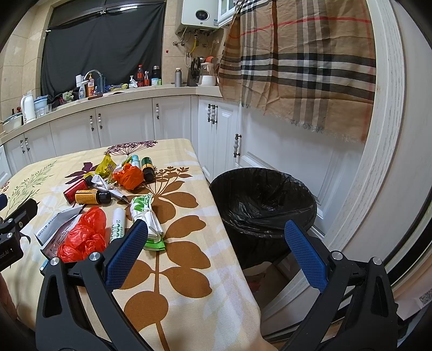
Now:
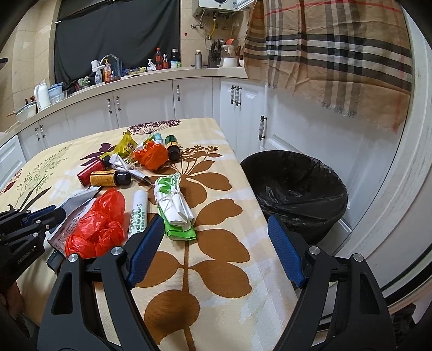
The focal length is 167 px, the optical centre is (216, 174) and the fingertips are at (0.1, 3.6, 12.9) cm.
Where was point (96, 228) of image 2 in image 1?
[83, 239]
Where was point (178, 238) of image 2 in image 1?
[150, 248]
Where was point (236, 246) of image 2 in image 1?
[199, 255]
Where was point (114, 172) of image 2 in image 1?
[96, 191]
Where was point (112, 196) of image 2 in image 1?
[95, 213]
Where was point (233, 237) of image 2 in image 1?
[196, 248]
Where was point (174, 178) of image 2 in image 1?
[147, 197]
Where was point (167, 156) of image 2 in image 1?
[143, 177]
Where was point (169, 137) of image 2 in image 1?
[144, 159]
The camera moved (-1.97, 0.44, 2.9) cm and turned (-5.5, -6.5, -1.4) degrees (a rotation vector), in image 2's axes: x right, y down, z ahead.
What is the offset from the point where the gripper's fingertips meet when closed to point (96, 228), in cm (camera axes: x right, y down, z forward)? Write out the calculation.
Match in image 1: (83, 239)
Lens distortion: too large to triangulate
Depth by eye ≈ 10.4 cm
Right of the camera ≈ -9.7 cm
Down from the camera ≈ 4.5 cm
Offset = (right, down, depth) − fingertips = (-9.7, 4.5, 10.4) − (0.1, 3.6, 12.9) = (-9.8, 0.9, -2.5) cm
Between the fingers? no
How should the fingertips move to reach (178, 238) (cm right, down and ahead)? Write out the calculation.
Match in image 1: (150, 248)
Lens distortion: too large to triangulate
Depth by eye ≈ 14.1 cm
Right of the camera ≈ -3.5 cm
Down from the camera ≈ 5.9 cm
Offset = (right, down, depth) − fingertips = (-3.5, 5.9, 14.1) − (0.1, 3.6, 12.9) = (-3.6, 2.3, 1.2) cm
Between the fingers? no
